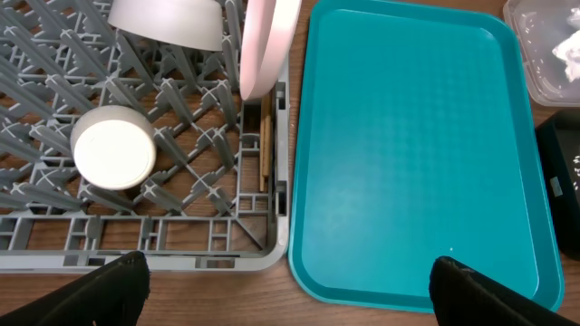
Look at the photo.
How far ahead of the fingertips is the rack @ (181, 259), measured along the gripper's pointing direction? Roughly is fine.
Around 9 cm.
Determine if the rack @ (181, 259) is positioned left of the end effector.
Yes.
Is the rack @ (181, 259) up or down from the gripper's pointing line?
Down.
